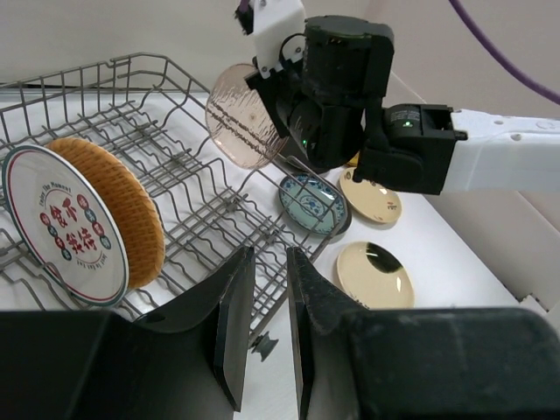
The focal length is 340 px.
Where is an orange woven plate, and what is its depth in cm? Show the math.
Position in the image: (132, 220)
Opposite edges: (79, 138), (158, 275)
Size in the image = √((158 - 79)² + (275 - 138)²) = 158 px
True size ≈ 15.1 cm
Distance from the camera = focal length · true size / size in the image = 340 · 15.1 / 158 = 32.5 cm
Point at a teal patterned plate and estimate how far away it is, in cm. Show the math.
Position in the image: (311, 204)
Opposite edges: (279, 185), (345, 222)
Size in the image = √((345 - 279)² + (222 - 185)²) = 76 px
True size ≈ 13.8 cm
Distance from the camera = focal length · true size / size in the image = 340 · 13.8 / 76 = 61.7 cm
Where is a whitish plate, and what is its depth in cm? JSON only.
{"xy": [57, 231], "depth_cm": 36.0}
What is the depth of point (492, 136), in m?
0.268
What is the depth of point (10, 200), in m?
0.359
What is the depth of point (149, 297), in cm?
41.8
